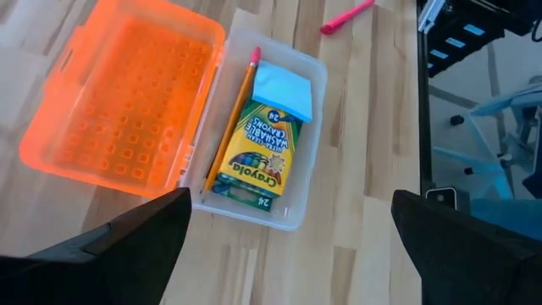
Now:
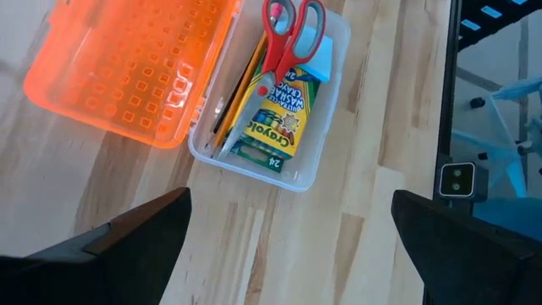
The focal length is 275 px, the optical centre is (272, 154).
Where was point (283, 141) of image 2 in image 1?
[270, 182]
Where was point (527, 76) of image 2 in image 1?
[499, 93]
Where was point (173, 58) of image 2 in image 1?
[162, 109]
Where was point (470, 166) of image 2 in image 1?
[451, 191]
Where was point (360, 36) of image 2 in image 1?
[337, 75]
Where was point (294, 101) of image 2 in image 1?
[279, 141]
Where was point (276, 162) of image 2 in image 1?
[265, 201]
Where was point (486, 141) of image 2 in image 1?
[469, 156]
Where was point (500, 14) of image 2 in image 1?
[463, 44]
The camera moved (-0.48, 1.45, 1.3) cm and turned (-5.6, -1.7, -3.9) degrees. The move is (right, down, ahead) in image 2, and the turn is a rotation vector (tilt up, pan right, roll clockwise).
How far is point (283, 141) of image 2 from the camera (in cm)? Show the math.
Match in image 1: (270, 182)
Lens distortion: small
With the camera's turn undone = (270, 182) rotated by (5.6, 1.7, 3.9) degrees = (277, 155)
Parallax in y = 155 - 141 = 14 px
Pixels from centre = 155 - 154 = 1 px
Depth = (focal length · move down - pixels from centre · move ahead) / parallax = (275 · 1.45 - 1 · 1.3) / 14 = (398.75 - 1.3) / 14 = 397.45 / 14 = 28.4 cm
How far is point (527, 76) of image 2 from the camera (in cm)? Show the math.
Match in image 1: (499, 93)
Lens distortion: small
With the camera's turn undone = (499, 93) rotated by (5.6, 1.7, 3.9) degrees = (524, 79)
Parallax in x = 524 - 527 = -3 px, too small to triangulate
Depth by eye ≈ 185.9 cm
